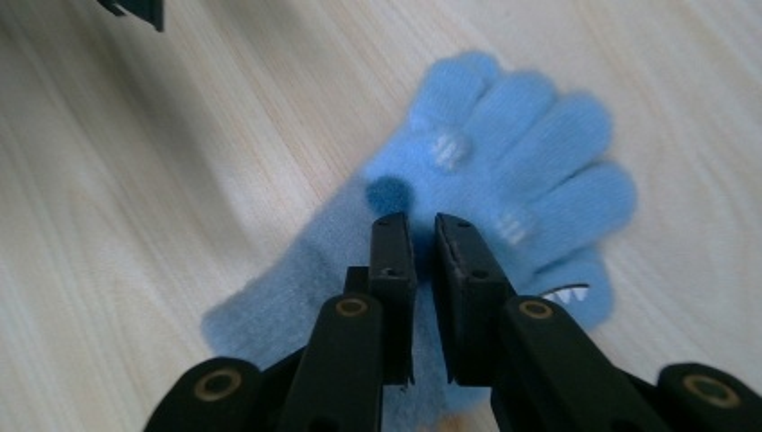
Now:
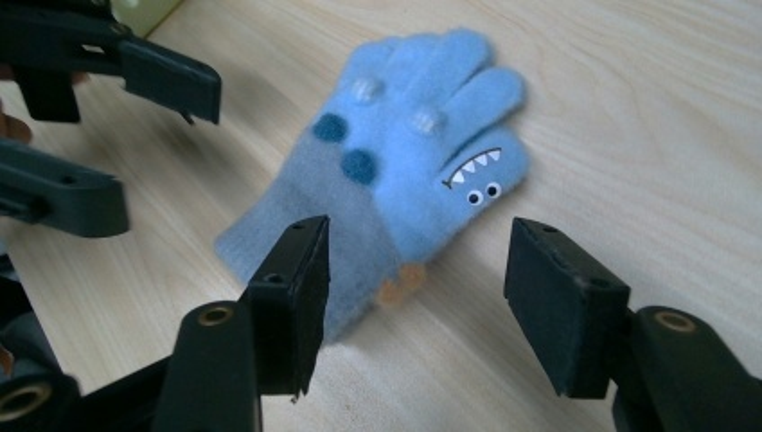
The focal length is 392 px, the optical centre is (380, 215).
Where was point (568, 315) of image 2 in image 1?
on the gripper
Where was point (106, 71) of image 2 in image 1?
moved
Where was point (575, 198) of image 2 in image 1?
[640, 350]
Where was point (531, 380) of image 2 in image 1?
out of view
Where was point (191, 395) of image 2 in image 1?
on the gripper
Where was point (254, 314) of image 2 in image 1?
on the gripper
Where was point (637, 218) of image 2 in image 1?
hidden
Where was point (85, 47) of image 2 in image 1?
moved
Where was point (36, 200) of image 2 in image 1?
moved
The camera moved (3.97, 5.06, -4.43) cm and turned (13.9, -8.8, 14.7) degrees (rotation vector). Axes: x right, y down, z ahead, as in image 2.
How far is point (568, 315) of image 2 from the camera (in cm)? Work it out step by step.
In image 1: it moves with the camera, so can't triangulate
Depth ~ 7.3 cm
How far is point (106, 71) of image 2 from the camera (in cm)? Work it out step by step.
In image 1: it moved, so can't triangulate
Depth ~ 16.6 cm
